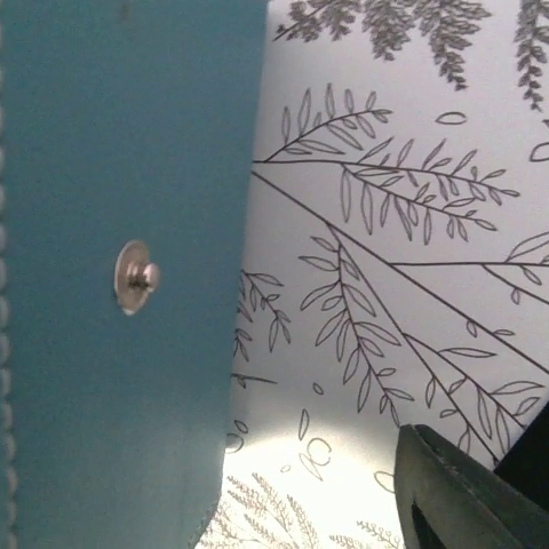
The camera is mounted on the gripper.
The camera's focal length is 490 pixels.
[request] The metal snap at x=135, y=276: nearer than 100 mm to the end effector's fingertips? Reply YES or NO.
[reply] YES
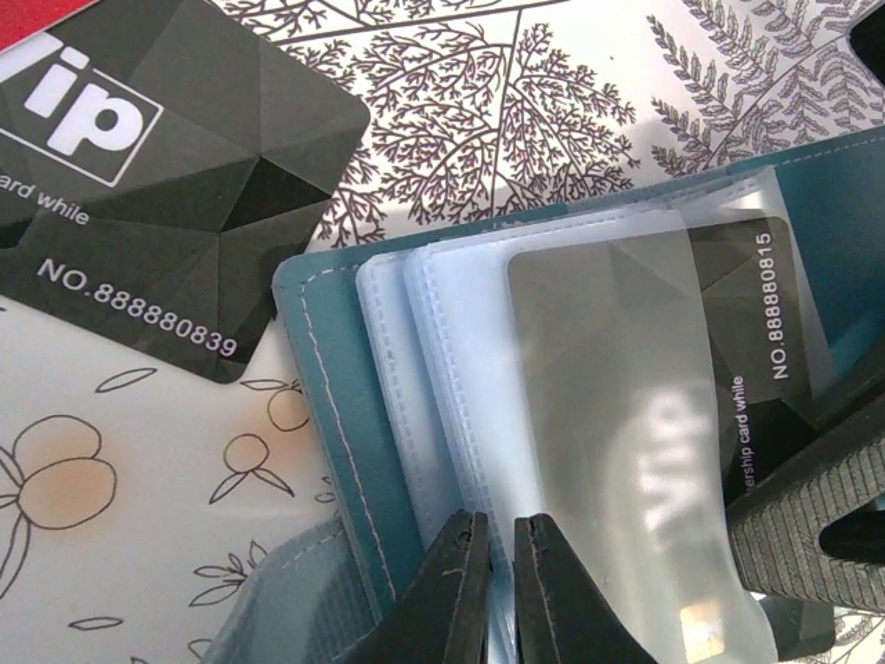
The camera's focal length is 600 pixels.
[request] The card holder at x=332, y=401: nearer than 20 mm to the end effector's fingertips? Reply YES or NO.
[reply] NO
